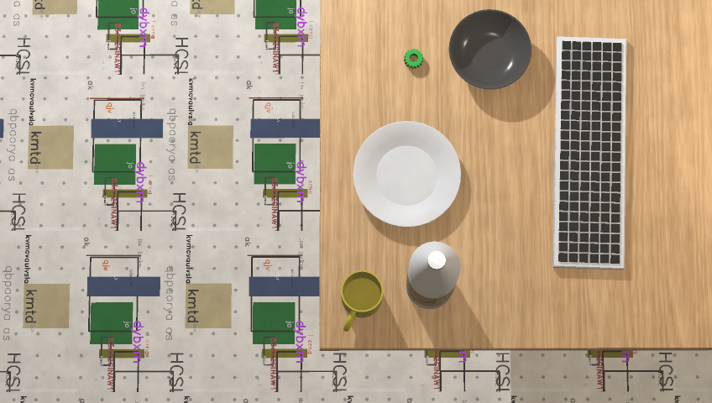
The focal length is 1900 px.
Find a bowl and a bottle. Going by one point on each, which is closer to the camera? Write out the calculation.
Bowl: pixel (489, 49), depth ≈ 355.0 cm
Bottle: pixel (432, 274), depth ≈ 319.9 cm
Compare the depths: 319.9 < 355.0
Closer: bottle
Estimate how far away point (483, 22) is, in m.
3.544
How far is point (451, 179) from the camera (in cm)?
349.4
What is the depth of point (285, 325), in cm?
419.8
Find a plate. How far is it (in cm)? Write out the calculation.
Position in the image: (406, 174)
Edge pixels: (353, 173), (460, 173)
Size in the image = 460 − 353 = 107 px
Real size ≈ 19.6 cm
Depth = focal length × real size / size in the image = 1900 × 19.6 / 107 = 348.0 cm
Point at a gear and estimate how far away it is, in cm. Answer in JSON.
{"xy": [412, 54], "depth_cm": 353.9}
